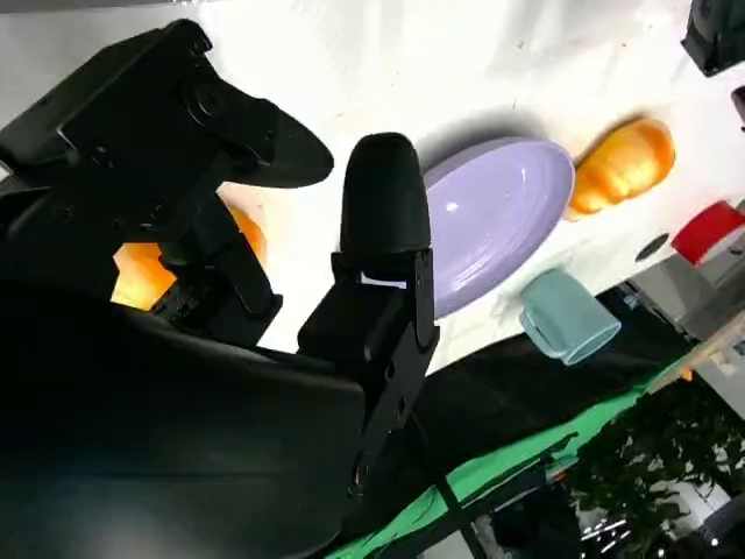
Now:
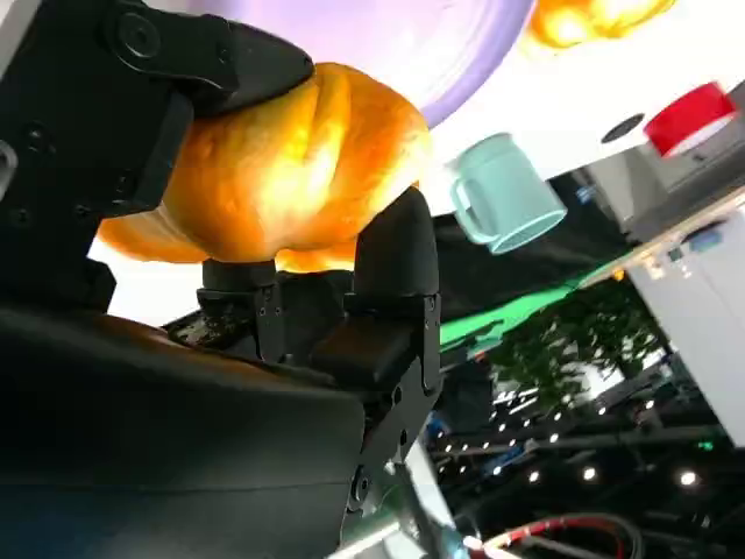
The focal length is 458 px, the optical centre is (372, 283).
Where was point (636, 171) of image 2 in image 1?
[678, 275]
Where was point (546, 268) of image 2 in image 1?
[610, 375]
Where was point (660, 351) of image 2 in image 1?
out of view
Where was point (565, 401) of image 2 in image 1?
[664, 529]
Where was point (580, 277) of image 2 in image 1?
[647, 381]
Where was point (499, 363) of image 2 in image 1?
[579, 489]
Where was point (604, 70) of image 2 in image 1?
[626, 212]
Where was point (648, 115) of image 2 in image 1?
[672, 233]
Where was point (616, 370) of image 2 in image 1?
[715, 487]
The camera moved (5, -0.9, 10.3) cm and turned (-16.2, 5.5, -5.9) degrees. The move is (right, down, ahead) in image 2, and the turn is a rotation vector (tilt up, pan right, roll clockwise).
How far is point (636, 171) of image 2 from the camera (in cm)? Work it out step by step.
In image 1: (678, 275)
Lens distortion: small
Without the rotation = (678, 275) rotated by (16.2, -5.5, 5.9) degrees = (633, 175)
Disparity in y = 175 - 171 = 4 px, too small to triangulate
Depth ≈ 200.2 cm
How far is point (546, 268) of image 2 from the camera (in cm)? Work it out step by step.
In image 1: (610, 375)
Lens distortion: small
Without the rotation = (610, 375) rotated by (16.2, -5.5, 5.9) degrees = (549, 263)
Disparity in y = 263 - 268 = -5 px, too small to triangulate
Depth ≈ 99.4 cm
